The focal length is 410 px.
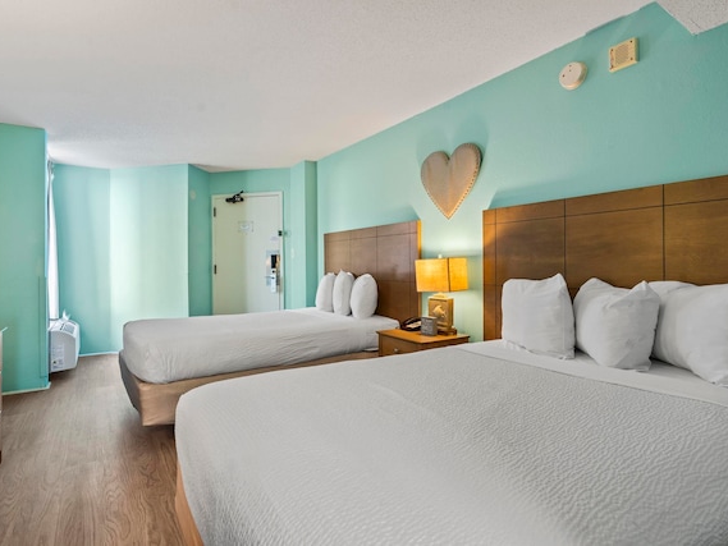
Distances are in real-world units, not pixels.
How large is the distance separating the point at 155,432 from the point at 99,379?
1.83 m

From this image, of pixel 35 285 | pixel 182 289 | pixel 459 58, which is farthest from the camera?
pixel 182 289

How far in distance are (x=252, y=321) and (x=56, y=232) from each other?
3.32 meters

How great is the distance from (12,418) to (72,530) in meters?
1.88

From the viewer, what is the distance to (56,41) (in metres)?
2.23

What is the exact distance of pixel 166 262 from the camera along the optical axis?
16.9ft

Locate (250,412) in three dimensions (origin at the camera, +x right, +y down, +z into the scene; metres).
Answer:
(-0.36, 0.44, 1.26)

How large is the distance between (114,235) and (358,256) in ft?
11.0

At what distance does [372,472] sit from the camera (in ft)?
2.84

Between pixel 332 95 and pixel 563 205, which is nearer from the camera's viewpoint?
pixel 563 205

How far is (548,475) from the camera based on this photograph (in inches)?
34.0

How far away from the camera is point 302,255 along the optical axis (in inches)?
200

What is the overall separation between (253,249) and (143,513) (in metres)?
3.92

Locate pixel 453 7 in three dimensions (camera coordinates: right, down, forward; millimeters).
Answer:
(449, -1339, 2055)

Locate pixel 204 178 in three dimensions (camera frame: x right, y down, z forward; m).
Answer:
(-2.19, -1.29, 5.47)

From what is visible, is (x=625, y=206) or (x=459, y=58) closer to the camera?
(x=625, y=206)

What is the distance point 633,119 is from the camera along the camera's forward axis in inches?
85.5

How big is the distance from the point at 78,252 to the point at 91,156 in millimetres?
1274

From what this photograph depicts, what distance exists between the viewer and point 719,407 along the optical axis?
4.20 ft

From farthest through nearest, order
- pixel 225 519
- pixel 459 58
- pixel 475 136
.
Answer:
pixel 475 136
pixel 459 58
pixel 225 519

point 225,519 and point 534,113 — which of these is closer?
point 225,519

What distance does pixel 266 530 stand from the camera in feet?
2.55

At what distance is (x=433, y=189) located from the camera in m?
3.34
